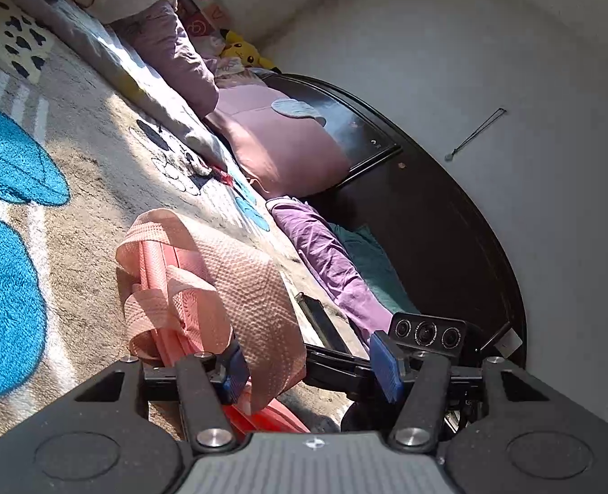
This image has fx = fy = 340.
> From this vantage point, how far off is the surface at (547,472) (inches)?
Approx. 1.6 in
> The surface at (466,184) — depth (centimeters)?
Approx. 118.4 cm
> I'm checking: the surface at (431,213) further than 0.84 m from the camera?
Yes
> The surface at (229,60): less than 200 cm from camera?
Yes
